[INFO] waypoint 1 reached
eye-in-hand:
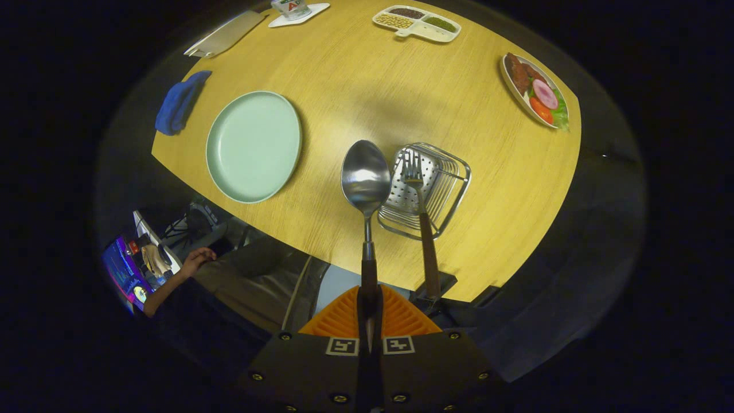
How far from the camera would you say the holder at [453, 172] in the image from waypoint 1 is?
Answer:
26.2 cm.
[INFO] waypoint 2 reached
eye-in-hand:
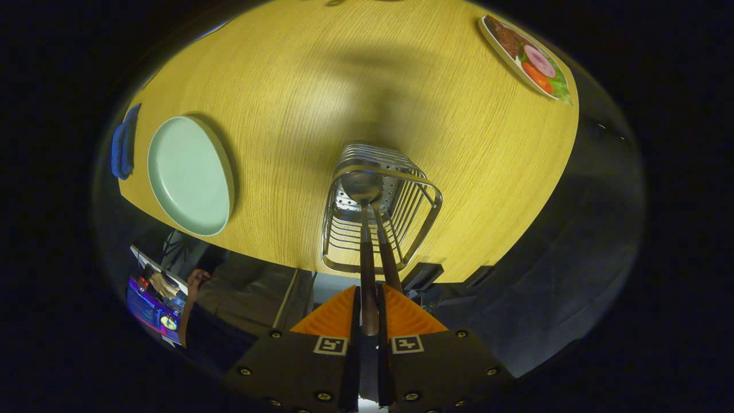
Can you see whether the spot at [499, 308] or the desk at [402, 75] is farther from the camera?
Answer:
The spot at [499, 308].
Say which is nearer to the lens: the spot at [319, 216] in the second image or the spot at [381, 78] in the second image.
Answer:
The spot at [381, 78] in the second image.
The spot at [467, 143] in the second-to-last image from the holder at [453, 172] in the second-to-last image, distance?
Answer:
5.8 cm.
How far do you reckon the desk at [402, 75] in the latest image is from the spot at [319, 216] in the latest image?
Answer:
22.2 cm.
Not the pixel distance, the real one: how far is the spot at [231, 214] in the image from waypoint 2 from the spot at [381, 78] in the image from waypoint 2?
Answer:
28.5 cm.
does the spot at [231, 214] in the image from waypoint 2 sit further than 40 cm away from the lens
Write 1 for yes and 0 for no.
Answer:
0
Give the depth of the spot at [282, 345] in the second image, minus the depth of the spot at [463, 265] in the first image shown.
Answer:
-27.5 cm.
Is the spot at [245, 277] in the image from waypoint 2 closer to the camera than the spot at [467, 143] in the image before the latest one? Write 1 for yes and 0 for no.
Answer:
0
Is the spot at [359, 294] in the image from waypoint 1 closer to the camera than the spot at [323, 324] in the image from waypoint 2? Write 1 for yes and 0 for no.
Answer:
0
